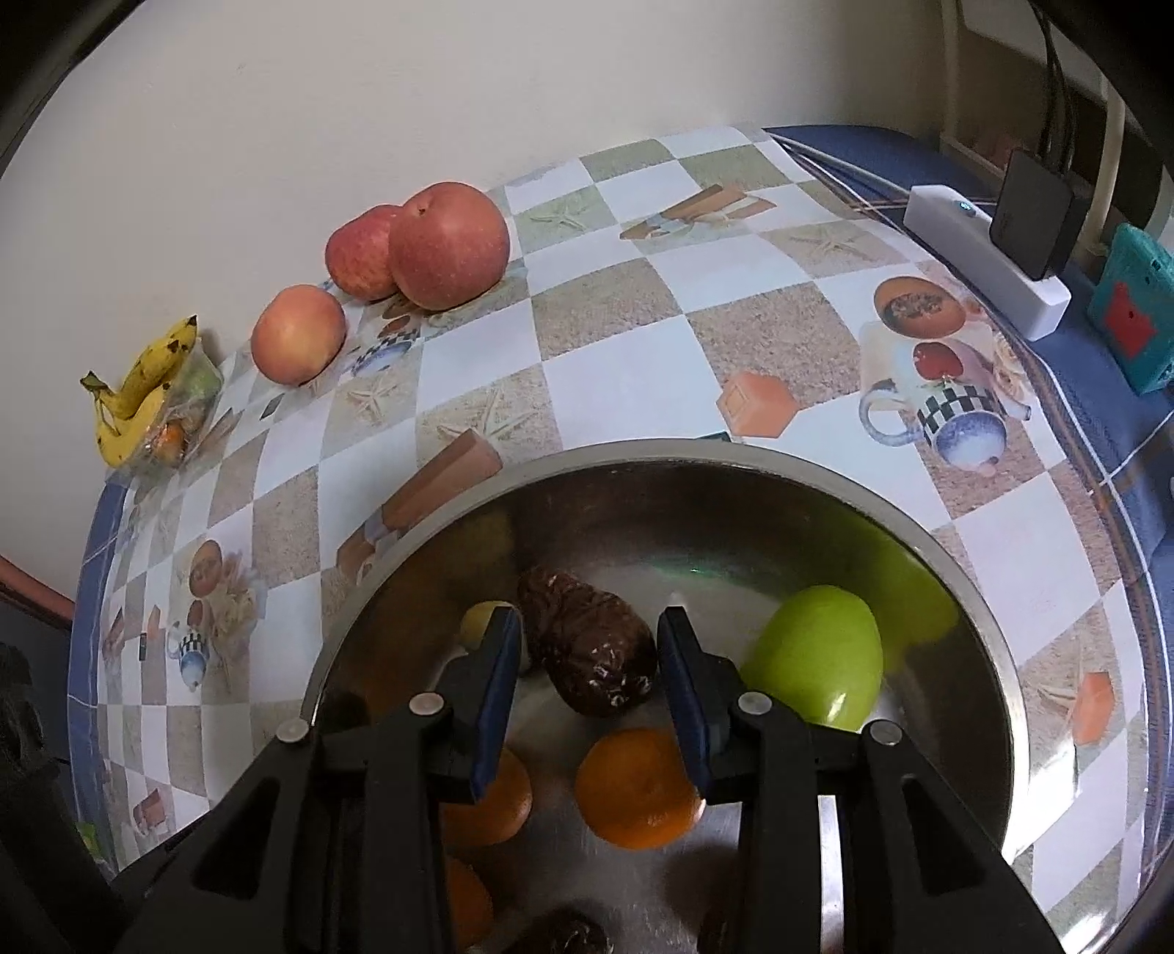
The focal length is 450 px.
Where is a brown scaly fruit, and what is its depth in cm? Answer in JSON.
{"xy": [588, 650], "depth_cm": 10.9}
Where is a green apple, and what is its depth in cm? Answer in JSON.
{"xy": [815, 661], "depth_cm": 9.1}
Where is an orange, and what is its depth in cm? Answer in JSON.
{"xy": [635, 789], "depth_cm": 9.4}
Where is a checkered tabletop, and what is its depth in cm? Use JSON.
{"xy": [610, 353], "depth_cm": 18.0}
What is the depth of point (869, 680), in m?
0.09
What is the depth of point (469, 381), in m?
0.20
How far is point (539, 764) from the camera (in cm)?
12.9
